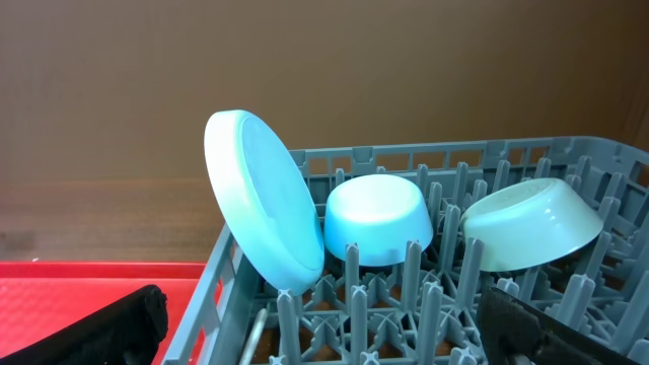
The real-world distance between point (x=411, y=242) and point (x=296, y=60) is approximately 39.5 centimeters.
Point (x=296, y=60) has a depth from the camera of 55.3 centimeters.
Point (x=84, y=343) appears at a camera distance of 6.3 centimeters.
